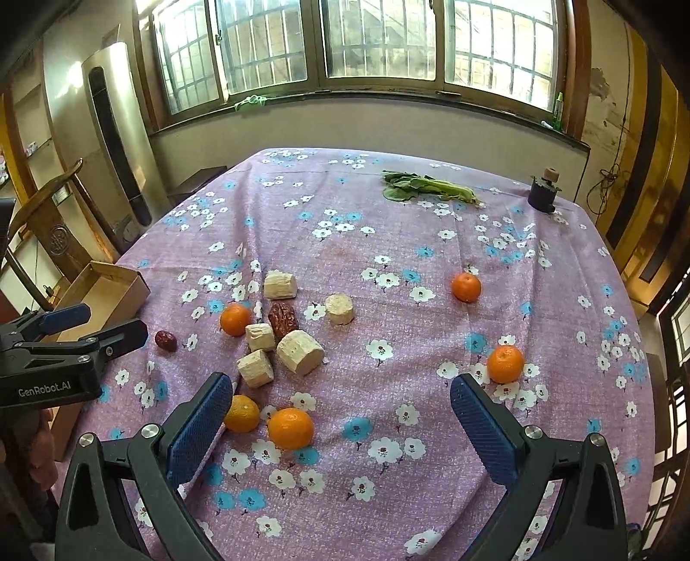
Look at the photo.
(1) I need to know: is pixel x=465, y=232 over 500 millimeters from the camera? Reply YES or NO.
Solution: NO.
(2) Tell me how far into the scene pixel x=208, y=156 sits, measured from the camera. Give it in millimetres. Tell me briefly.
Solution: From the viewpoint of this photo, pixel x=208, y=156 is 1450 millimeters away.
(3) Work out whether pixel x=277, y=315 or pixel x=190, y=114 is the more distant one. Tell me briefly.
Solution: Of the pair pixel x=277, y=315 and pixel x=190, y=114, the one farther out is pixel x=190, y=114.
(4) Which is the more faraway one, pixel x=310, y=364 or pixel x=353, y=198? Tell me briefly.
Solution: Of pixel x=310, y=364 and pixel x=353, y=198, the one sitting further away is pixel x=353, y=198.
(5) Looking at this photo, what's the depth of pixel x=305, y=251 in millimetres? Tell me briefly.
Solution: Seen from the camera, pixel x=305, y=251 lies at a depth of 350 millimeters.
